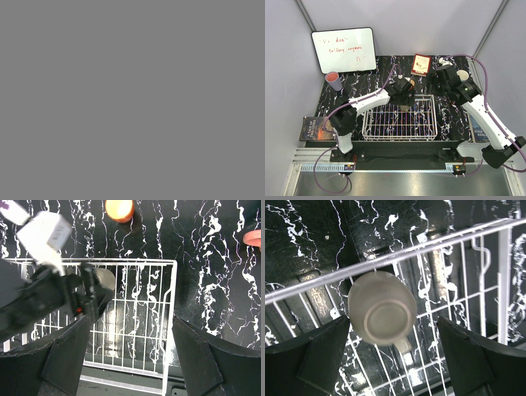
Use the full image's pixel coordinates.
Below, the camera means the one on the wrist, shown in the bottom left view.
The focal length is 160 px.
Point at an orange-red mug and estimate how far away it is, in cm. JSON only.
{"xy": [119, 209], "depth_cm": 34.9}
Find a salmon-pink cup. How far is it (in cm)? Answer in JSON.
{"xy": [252, 238], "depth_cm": 27.7}
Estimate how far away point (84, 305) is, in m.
0.255
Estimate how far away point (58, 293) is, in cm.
23.0
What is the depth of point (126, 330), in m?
0.432
